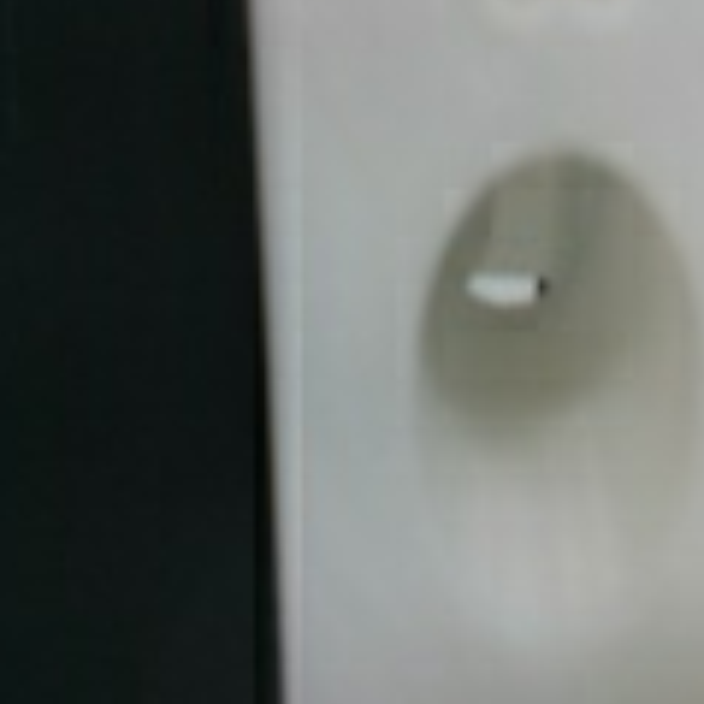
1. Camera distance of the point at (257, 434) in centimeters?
About 21.1 cm.
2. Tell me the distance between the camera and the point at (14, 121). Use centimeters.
About 20.6 cm.
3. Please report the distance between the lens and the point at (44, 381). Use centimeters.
About 21.5 cm.
